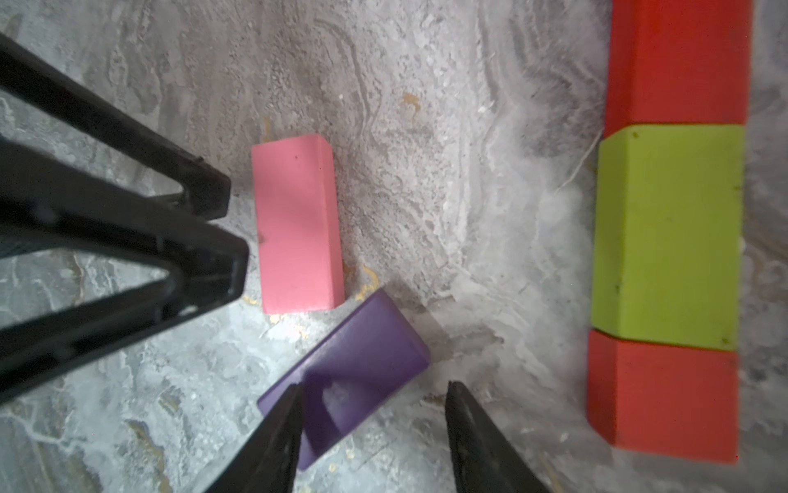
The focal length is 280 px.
1. How far should the fingers shift up or down, in the wrist frame, to be in line with the pink block at (302, 283) in centimetres? No need to be exact. Answer in JSON. Count down as positive.
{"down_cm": -3}
2. lateral delta fingertips to the pink block at (302, 283)
Report lengths in centimetres. No need to be exact. Answer in JSON. Use signs: + is left.
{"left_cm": 3}
3. How far forward of the tool tip is the pink block at (302, 283), along the tool axis in centimetres? No need to be exact. Answer in JSON.
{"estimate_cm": 2}
